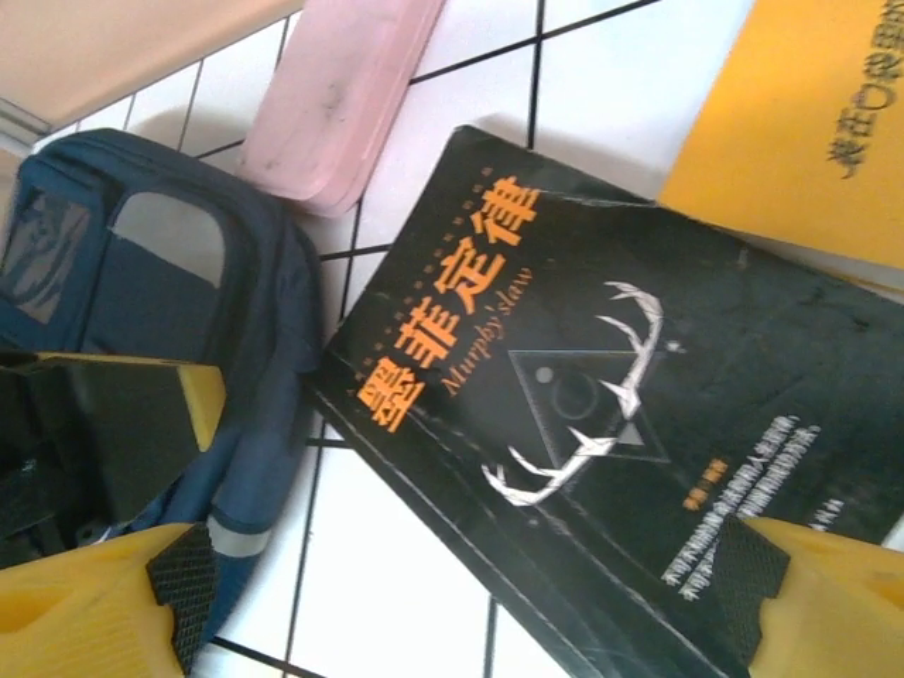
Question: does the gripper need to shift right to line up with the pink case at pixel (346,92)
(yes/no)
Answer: no

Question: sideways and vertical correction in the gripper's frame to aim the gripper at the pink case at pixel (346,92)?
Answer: left by 2.4 inches, up by 2.4 inches

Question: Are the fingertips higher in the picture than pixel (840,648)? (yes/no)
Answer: yes

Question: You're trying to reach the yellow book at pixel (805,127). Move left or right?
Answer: right

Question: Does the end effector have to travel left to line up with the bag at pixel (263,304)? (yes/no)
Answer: yes

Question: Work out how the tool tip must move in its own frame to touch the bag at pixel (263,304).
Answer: left by 3.7 inches, down by 1.2 inches, forward by 7.1 inches

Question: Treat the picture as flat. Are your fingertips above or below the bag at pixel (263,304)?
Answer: below

